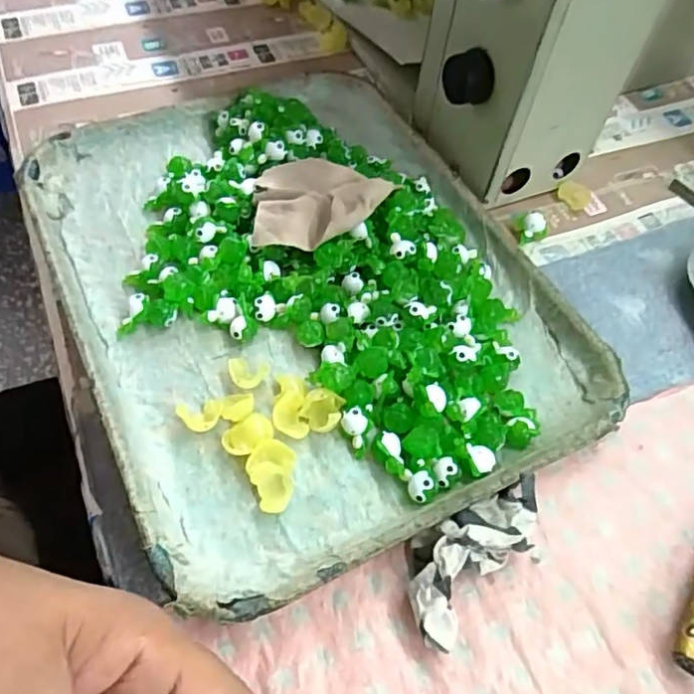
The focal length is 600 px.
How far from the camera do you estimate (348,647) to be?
26.6 centimetres

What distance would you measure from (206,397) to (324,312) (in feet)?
0.269

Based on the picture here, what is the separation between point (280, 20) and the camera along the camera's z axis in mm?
573

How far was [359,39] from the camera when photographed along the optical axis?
52.9cm

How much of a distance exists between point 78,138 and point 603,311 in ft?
1.221

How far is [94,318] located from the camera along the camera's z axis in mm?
346

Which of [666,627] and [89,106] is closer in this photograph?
[666,627]

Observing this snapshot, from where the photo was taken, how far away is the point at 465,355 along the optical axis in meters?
0.328

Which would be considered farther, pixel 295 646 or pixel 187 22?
pixel 187 22

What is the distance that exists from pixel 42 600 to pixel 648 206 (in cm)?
44.9

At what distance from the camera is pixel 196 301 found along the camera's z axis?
35.6 cm

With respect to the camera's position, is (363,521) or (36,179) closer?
(363,521)

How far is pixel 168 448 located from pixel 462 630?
0.545 ft

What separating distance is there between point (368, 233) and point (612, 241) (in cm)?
18.4

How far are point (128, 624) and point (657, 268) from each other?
381mm

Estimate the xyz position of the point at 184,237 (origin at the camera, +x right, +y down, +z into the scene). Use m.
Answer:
(-0.102, -0.069, 0.378)

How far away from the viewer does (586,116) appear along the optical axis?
0.393 meters

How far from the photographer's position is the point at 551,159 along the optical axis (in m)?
0.416

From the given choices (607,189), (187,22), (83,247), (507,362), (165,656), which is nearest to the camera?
(165,656)

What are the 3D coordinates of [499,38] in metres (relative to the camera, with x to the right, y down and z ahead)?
(0.091, -0.185, 0.362)

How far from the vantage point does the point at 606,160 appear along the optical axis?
0.471 meters

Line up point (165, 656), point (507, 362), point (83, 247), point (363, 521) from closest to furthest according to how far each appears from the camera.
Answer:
point (165, 656)
point (363, 521)
point (507, 362)
point (83, 247)

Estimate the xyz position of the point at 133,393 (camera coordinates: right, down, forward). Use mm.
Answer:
(-114, 25, 321)
